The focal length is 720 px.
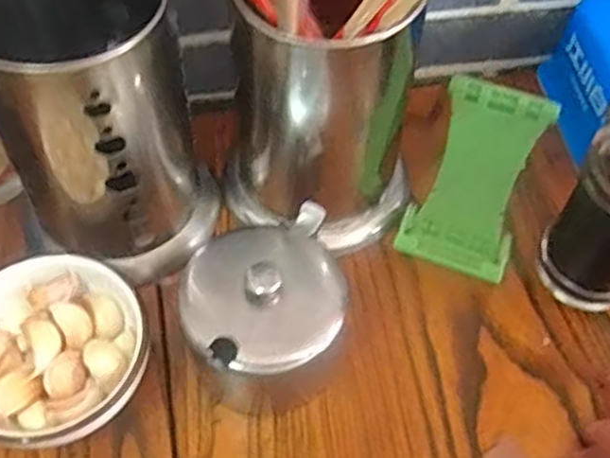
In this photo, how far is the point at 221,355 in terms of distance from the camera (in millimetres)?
331

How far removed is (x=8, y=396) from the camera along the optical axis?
14.14 inches

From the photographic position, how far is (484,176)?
1.358 ft

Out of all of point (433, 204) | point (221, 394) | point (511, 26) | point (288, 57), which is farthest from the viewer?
point (511, 26)

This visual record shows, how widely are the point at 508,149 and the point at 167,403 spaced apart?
23.4cm

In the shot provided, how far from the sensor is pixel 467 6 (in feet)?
1.56

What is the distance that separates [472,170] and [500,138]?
0.085 ft

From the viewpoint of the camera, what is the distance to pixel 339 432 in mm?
378

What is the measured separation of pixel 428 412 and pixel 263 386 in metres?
0.09

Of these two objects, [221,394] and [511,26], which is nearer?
[221,394]

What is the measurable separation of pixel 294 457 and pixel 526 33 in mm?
333

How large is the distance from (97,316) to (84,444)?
65 millimetres

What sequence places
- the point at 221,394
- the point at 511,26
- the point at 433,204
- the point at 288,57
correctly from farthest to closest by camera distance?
the point at 511,26, the point at 433,204, the point at 221,394, the point at 288,57

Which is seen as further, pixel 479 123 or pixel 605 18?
pixel 605 18

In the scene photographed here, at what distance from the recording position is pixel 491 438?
0.38 metres

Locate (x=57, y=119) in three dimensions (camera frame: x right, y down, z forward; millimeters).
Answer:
(-141, -62, 413)

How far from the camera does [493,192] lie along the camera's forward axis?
1.365ft

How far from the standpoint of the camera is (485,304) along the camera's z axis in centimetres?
41.9

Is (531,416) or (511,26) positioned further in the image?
(511,26)

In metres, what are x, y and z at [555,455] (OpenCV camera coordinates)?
(0.131, 0.118, 0.372)

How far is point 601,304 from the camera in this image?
413mm

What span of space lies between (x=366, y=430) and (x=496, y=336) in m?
0.09

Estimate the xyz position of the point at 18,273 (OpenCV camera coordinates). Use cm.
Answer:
(-14.8, 2.3, 37.5)
